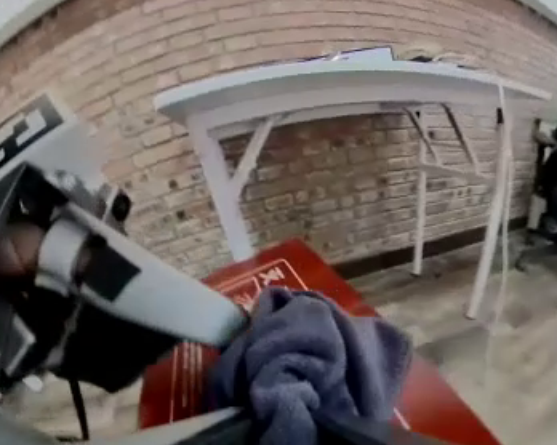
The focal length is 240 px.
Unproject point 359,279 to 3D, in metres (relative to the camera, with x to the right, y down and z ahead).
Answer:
(0.392, 0.263, 1.106)

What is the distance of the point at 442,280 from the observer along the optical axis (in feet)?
3.12

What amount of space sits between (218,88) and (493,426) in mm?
900

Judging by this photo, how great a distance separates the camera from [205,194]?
93.5 cm

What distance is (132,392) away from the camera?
2.344 feet

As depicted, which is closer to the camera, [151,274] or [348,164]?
[151,274]

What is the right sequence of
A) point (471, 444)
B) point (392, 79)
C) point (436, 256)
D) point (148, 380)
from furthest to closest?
point (436, 256), point (392, 79), point (148, 380), point (471, 444)

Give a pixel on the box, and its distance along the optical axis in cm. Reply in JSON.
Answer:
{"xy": [445, 402], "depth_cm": 8.1}

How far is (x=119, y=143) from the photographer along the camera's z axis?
2.713 feet

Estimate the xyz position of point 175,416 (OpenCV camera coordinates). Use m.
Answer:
(-0.069, 0.119, 0.114)

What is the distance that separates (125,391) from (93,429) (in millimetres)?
204

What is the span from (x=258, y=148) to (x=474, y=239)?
1349 mm

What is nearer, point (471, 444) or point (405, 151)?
point (471, 444)

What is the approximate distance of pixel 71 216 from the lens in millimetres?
96

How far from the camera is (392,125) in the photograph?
97.1 centimetres

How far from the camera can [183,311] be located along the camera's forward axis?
99 mm

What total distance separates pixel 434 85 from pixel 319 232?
72.3 centimetres

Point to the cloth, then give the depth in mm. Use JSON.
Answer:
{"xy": [309, 354], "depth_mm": 92}

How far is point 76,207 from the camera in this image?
97mm
